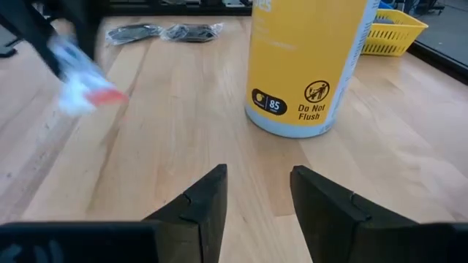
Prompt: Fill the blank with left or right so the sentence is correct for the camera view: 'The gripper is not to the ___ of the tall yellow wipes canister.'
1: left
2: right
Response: 2: right

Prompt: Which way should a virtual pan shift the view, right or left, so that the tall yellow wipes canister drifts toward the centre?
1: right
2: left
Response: 1: right

